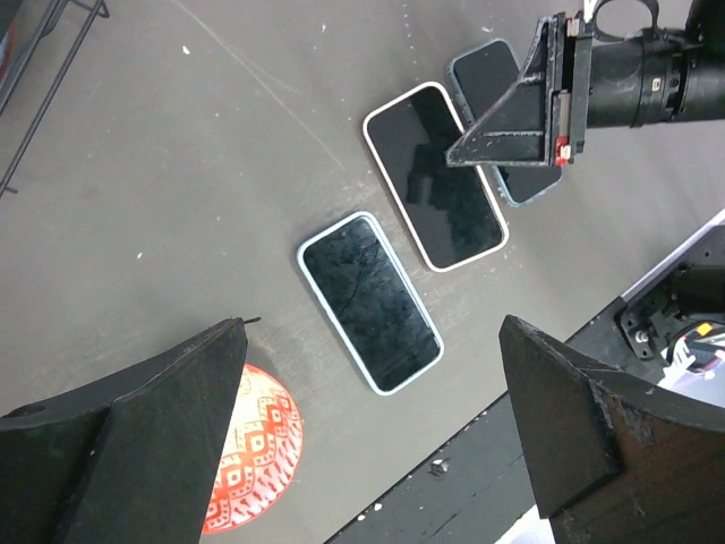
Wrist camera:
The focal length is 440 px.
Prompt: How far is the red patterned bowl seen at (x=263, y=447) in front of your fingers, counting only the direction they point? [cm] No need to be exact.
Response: Something like 3 centimeters.

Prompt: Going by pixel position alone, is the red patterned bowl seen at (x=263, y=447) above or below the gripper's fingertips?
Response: The red patterned bowl seen at (x=263, y=447) appears below the gripper's fingertips in the picture.

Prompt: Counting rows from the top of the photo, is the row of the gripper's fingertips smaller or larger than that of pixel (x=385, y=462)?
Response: The row number is smaller for the gripper's fingertips.

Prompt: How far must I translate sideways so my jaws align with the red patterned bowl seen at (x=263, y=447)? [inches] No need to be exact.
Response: It's 3 inches left.

